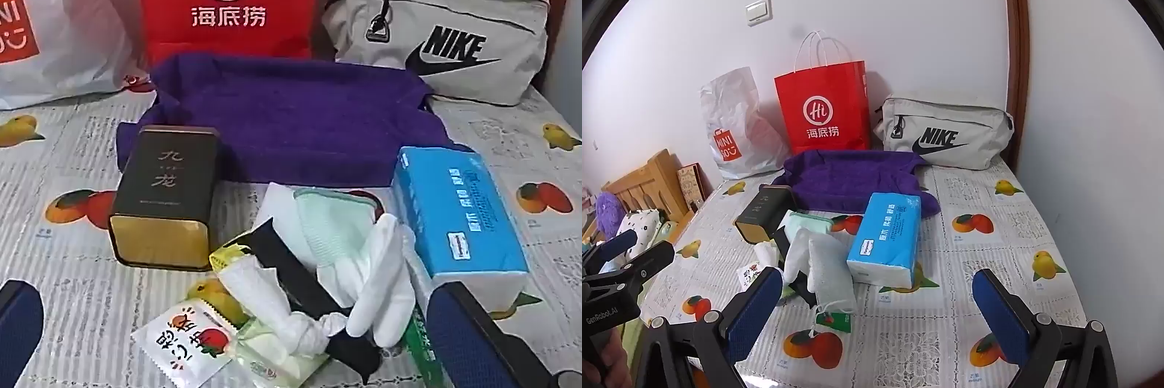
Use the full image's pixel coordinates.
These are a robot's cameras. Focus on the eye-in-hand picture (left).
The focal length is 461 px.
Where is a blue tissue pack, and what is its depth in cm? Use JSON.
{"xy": [461, 218], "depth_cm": 34.1}
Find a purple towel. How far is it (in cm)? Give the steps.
Location: (282, 113)
Endpoints: (144, 112), (445, 131)
Apparent size = √((445 - 144)² + (131 - 112)²) = 302 px
Real size ≈ 33.9 cm
Depth = focal length × real size / apparent size = 461 × 33.9 / 302 = 51.7 cm
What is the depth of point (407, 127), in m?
0.52
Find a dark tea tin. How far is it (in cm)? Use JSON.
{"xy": [166, 196], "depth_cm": 35.5}
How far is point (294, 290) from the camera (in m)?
0.31
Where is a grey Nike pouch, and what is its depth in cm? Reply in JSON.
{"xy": [443, 31], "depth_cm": 57.4}
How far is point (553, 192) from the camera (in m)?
0.45
